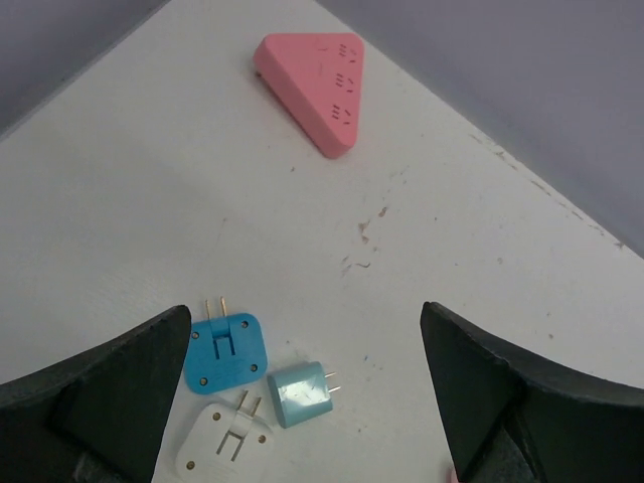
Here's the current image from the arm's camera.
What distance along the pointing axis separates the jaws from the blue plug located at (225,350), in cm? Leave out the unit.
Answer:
6
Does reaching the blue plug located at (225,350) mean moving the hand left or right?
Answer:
left
